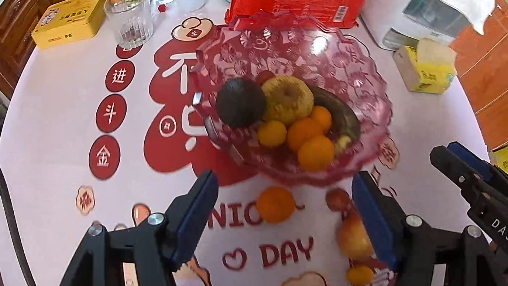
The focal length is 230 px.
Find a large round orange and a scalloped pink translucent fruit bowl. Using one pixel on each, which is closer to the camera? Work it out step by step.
Large round orange: pixel (306, 128), depth ≈ 26.7 cm
Scalloped pink translucent fruit bowl: pixel (282, 43), depth ≈ 36.4 cm
Comparison: 26.7 < 36.4
Answer: large round orange
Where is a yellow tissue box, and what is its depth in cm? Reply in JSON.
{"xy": [422, 78], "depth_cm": 40.0}
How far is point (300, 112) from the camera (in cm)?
27.3
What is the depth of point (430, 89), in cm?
43.8
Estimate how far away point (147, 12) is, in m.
0.302
